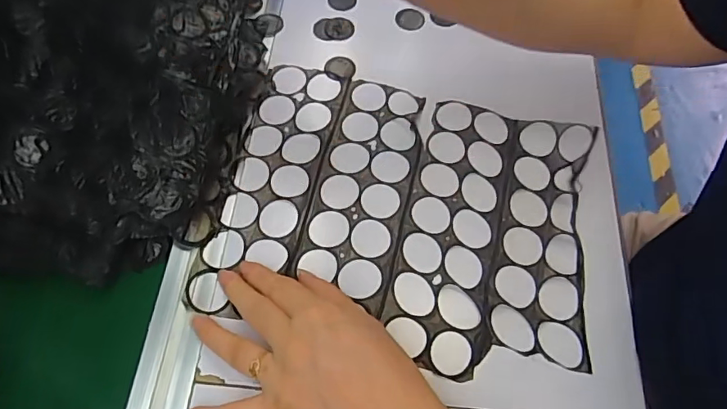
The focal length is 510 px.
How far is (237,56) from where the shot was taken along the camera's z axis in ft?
1.422

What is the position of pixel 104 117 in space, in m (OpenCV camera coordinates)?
(-0.200, -0.067, 0.392)

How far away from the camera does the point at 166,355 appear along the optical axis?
34.7cm

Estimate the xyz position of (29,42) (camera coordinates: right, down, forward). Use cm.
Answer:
(-27.3, -13.2, 41.6)

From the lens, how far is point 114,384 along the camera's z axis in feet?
1.463

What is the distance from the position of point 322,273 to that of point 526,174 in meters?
0.183

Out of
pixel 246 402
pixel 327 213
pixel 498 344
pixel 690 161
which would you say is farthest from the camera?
pixel 690 161

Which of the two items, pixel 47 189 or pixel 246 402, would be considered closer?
pixel 246 402

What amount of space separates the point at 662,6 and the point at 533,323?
235 mm

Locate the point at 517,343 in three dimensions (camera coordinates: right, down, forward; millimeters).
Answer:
(106, 96, 350)

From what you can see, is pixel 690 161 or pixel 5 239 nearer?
pixel 5 239

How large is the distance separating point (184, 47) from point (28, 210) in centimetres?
17.2

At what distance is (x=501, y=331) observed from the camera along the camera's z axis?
1.158 ft

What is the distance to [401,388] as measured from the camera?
0.934 ft

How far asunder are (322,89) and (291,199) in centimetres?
11.3

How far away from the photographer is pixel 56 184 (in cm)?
36.9

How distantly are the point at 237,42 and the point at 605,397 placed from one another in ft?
1.286

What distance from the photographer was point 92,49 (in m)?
0.416

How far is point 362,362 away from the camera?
0.290 metres

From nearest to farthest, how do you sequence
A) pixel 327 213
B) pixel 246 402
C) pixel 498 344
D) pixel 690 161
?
pixel 246 402 → pixel 498 344 → pixel 327 213 → pixel 690 161

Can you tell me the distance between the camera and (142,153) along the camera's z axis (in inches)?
14.90

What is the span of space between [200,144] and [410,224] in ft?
0.570

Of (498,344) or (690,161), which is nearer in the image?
(498,344)
